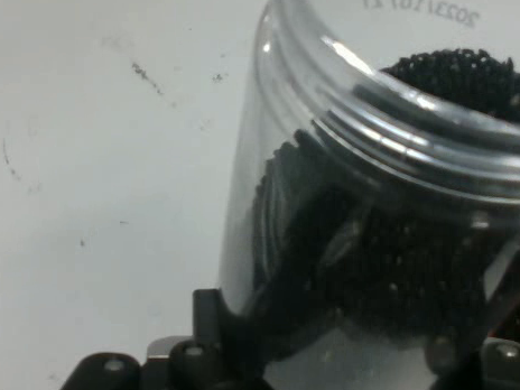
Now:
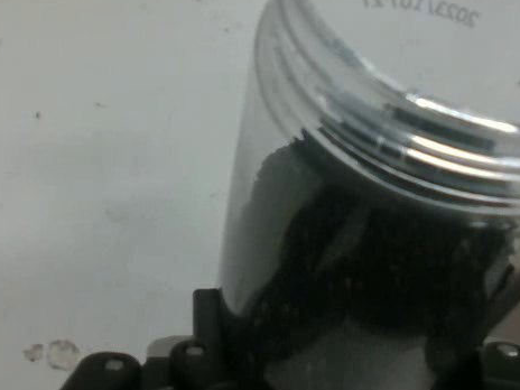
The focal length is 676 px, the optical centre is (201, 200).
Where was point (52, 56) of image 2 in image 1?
[78, 189]
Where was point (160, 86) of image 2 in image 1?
[162, 195]
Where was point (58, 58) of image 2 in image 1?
[83, 190]
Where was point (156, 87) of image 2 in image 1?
[159, 196]
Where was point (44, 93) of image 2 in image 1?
[80, 223]
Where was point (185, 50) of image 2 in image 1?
[174, 157]
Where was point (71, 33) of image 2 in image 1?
[87, 164]
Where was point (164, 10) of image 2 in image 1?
[150, 124]
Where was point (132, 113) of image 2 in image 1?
[147, 224]
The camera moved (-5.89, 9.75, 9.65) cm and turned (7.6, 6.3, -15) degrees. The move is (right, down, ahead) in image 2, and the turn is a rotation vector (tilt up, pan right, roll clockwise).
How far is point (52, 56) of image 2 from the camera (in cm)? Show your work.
In image 1: (78, 189)
Lens distortion: small
Corrected for the turn = (78, 189) rotated by (-7.6, -6.3, 15) degrees = (-5, 237)
Shift in y = 237 − 56 = 181 px
Pixels from centre = 237 − 200 = 37 px
Depth = (focal length × move down − pixels from centre × move ahead) / shift = (676 × 9.75 − 37 × 9.65) / 181 = (6591 − 357.05) / 181 = 6233.95 / 181 = 34.4 cm
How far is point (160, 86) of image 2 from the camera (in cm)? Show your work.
In image 1: (162, 195)
Lens distortion: small
Corrected for the turn = (162, 195) rotated by (-7.6, -6.3, 15) degrees = (78, 265)
Shift in y = 265 − 86 = 179 px
Pixels from centre = 265 − 200 = 65 px
Depth = (focal length × move down − pixels from centre × move ahead) / shift = (676 × 9.75 − 65 × 9.65) / 179 = (6591 − 627.25) / 179 = 5963.75 / 179 = 33.3 cm
